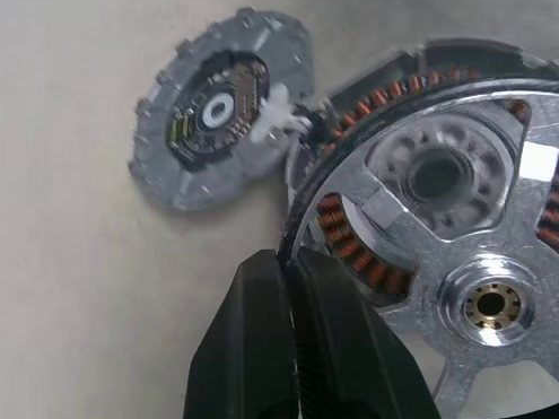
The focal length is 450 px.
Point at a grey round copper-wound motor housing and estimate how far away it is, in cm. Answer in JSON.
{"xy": [197, 156], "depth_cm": 17.8}
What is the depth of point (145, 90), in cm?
21.2
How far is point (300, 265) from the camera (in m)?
0.08
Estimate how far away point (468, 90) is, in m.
0.08
